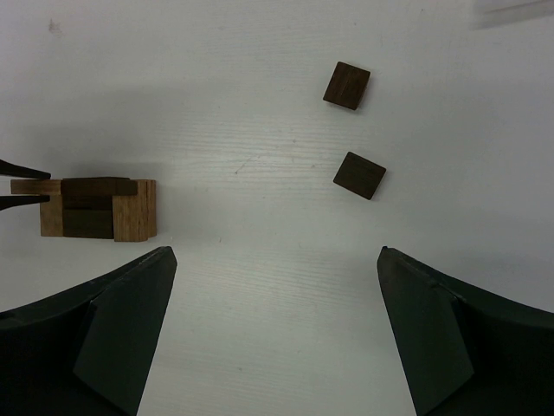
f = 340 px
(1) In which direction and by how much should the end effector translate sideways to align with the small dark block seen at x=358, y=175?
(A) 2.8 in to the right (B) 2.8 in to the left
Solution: A
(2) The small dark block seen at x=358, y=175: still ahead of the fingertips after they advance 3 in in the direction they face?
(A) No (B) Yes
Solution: B
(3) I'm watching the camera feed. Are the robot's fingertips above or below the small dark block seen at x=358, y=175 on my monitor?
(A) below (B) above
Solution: A
